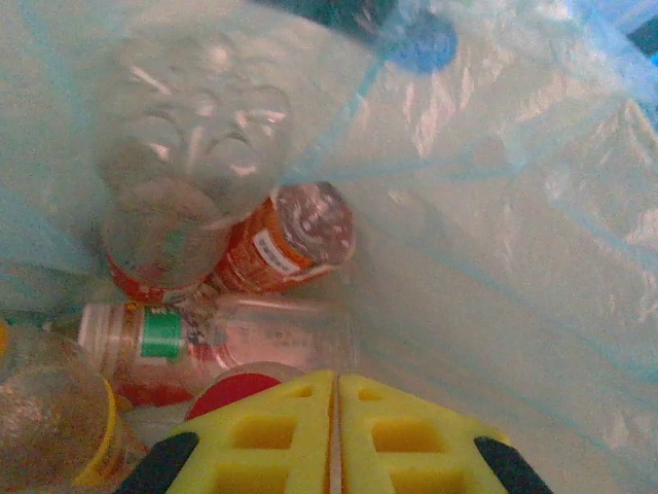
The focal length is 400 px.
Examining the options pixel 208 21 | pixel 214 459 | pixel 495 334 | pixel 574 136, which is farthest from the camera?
pixel 495 334

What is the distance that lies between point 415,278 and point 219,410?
15.5 cm

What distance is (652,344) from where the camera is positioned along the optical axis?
142mm

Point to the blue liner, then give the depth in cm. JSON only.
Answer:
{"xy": [494, 206], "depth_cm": 17.3}

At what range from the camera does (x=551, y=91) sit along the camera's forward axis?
0.144 meters

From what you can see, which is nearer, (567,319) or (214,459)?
(214,459)

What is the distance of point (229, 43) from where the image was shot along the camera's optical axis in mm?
135

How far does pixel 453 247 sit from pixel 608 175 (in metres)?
0.068

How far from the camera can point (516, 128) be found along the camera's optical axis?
0.509 feet

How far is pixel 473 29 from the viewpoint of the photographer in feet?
0.455

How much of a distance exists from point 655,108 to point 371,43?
10.1 cm

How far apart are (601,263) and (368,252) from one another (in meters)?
0.108

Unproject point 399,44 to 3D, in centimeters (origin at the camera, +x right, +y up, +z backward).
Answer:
(2.6, 7.4, -14.7)

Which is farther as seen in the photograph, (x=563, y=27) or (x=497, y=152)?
(x=497, y=152)

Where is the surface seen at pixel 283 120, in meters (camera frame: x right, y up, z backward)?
(-0.019, 0.053, -0.168)

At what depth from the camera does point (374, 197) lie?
197mm

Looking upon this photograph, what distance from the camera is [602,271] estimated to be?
0.154 m

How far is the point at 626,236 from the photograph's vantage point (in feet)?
0.486

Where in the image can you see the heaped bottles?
(289, 237)
